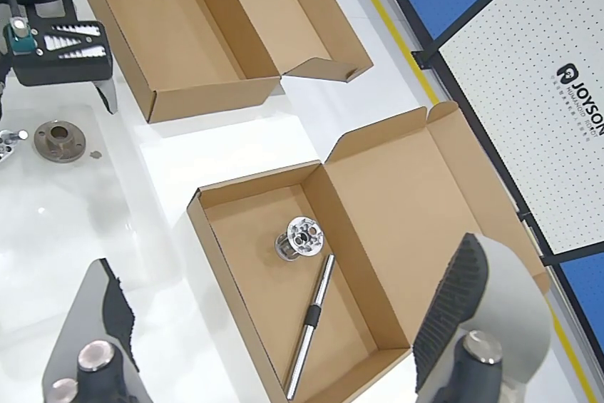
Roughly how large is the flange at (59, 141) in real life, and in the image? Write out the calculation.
Physical size ≈ 5.1 cm
Edges: (59, 120), (59, 163)
Apparent size = 163 - 120 = 43 px
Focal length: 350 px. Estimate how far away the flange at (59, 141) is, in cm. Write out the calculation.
Depth = focal length * physical size / apparent size = 350 * 5.1 / 43 = 41.5 cm
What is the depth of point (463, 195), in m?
0.55
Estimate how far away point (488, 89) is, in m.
1.71
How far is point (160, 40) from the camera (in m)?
0.52
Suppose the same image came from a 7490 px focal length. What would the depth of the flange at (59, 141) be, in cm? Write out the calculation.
Depth = focal length * physical size / apparent size = 7490 * 5.1 / 43 = 888.3 cm
